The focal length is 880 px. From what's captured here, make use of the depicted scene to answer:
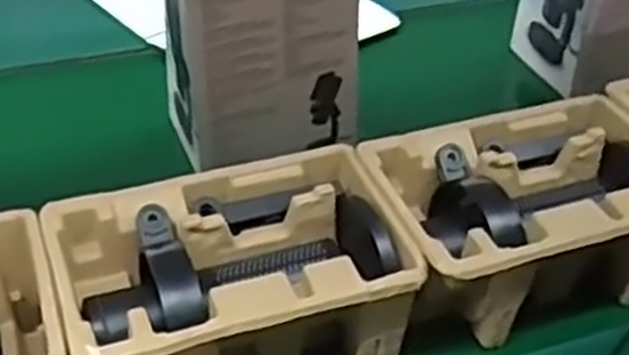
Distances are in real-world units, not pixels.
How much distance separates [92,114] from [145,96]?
5.1cm

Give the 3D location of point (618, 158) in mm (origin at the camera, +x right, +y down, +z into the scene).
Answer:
(229, -15, 659)

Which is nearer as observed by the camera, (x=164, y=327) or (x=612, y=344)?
(x=164, y=327)

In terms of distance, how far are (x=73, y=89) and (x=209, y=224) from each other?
0.30 m

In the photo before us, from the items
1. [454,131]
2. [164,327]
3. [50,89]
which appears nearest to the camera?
[164,327]

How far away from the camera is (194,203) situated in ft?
2.00

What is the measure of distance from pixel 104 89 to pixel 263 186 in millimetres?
265

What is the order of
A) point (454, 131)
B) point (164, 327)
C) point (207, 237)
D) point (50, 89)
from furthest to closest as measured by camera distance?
point (50, 89) → point (454, 131) → point (207, 237) → point (164, 327)

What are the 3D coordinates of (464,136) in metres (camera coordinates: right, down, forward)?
(0.113, -0.031, 0.659)

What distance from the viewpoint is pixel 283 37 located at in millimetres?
713

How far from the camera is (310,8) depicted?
70.5cm

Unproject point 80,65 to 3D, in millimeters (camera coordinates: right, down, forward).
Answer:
(-218, -104, 823)

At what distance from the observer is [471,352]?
636mm

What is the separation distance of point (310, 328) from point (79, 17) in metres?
0.86

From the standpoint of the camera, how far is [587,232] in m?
0.58

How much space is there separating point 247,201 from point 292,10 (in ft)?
0.56

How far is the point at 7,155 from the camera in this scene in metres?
0.81

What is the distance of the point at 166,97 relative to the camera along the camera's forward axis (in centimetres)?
82.8

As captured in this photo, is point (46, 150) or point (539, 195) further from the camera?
point (46, 150)

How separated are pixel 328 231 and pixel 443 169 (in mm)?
99

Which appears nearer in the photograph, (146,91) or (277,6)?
(277,6)

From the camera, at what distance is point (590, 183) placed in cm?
66.7

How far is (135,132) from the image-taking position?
826mm
